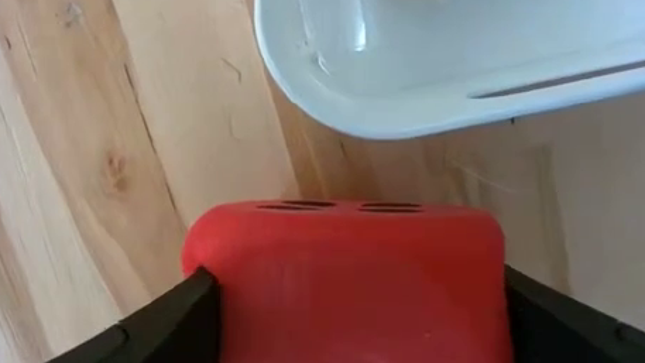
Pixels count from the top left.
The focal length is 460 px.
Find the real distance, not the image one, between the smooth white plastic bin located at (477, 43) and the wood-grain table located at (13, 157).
6.0 inches or so.
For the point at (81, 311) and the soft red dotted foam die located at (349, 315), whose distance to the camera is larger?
The point at (81, 311) lies farther out.
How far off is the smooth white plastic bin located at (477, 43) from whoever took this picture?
Estimated at 5.4 inches.
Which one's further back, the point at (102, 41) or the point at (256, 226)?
The point at (102, 41), I'd say.
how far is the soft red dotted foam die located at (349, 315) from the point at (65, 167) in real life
Around 4.6 inches.
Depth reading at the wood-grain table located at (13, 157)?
Close to 5.9 inches.
